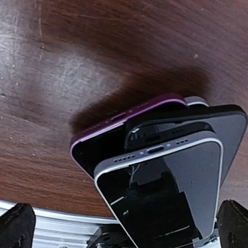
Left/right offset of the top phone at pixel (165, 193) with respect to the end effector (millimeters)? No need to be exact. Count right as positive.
24
